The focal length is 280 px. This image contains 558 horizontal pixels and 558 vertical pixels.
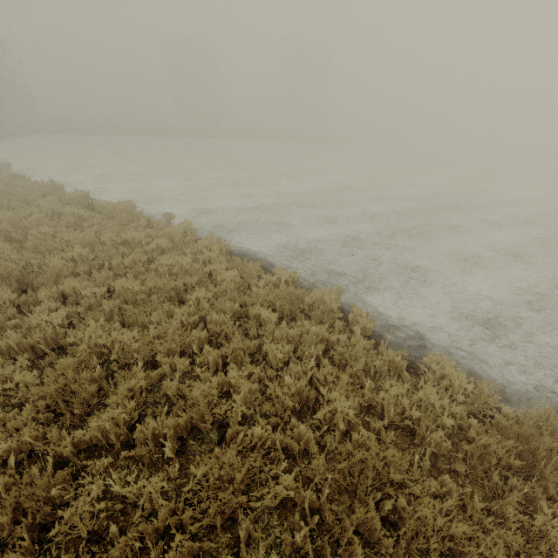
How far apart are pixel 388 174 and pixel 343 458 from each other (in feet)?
78.1

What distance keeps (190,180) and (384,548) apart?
19.4m

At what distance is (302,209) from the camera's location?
12.8 m

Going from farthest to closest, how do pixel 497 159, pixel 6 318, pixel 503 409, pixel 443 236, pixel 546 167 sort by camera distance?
pixel 497 159 → pixel 546 167 → pixel 443 236 → pixel 6 318 → pixel 503 409

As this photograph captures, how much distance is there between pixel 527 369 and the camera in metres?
4.99

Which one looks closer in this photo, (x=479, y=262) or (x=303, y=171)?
(x=479, y=262)

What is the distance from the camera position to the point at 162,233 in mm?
8578

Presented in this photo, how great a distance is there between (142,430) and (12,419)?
1.76m

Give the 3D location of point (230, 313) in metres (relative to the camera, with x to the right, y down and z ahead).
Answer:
(-0.93, 0.66, 5.36)

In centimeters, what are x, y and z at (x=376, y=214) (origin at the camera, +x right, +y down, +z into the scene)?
(437, -288, 1254)

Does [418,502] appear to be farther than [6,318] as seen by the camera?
No

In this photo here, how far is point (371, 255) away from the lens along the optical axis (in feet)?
28.9

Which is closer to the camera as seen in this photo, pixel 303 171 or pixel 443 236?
pixel 443 236

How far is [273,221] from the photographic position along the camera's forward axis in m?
11.2

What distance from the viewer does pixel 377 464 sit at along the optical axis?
280 cm

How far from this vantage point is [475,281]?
25.2ft

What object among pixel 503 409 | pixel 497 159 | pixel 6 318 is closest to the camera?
pixel 503 409

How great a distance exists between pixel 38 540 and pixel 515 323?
8400 mm
